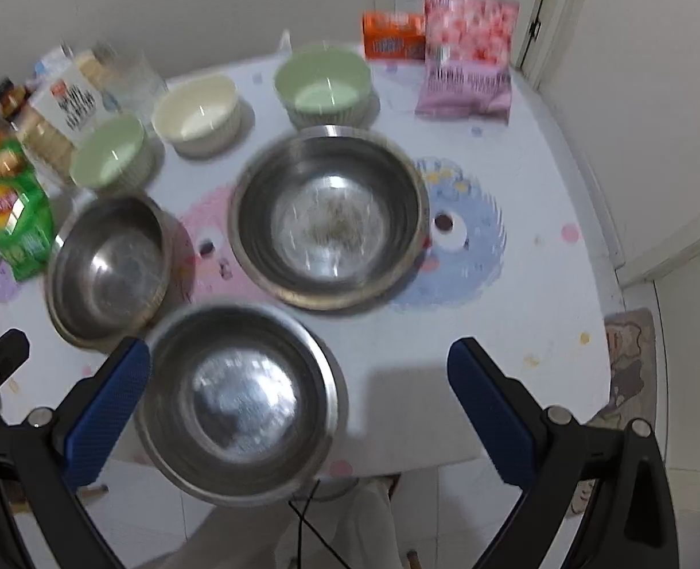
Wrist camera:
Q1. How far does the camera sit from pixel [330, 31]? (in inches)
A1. That's 36.1 inches.

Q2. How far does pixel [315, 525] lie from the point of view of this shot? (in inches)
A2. It's roughly 34.5 inches from the lens.

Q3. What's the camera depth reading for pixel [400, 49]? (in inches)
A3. The depth is 15.6 inches.

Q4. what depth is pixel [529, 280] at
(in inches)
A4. That's 13.1 inches.

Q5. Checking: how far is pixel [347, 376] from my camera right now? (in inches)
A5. The camera is 12.5 inches from pixel [347, 376].

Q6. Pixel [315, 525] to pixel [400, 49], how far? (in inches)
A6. About 45.4 inches, straight-line.

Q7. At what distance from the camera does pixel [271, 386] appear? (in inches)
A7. 12.5 inches, roughly.

